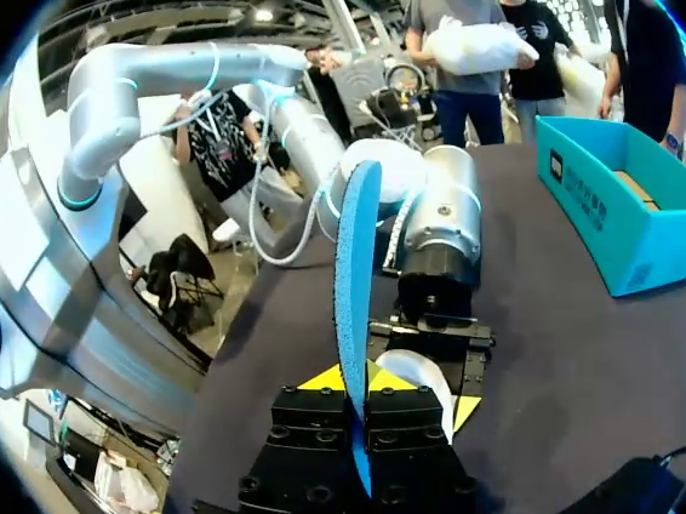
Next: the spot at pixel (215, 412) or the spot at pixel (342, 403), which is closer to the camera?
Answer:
the spot at pixel (342, 403)
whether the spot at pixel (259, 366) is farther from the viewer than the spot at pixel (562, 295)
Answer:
yes
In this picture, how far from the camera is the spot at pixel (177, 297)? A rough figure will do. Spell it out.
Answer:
one hundred fifty-nine centimetres
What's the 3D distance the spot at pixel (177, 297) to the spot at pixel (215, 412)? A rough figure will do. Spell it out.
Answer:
one hundred sixty-four centimetres
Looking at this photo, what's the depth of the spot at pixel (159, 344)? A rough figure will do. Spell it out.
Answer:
fifty-six centimetres
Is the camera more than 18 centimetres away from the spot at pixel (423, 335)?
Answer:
yes
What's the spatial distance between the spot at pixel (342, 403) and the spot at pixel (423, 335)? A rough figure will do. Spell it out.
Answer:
eighteen centimetres
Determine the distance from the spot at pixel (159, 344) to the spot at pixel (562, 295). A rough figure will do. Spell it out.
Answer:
ninety centimetres
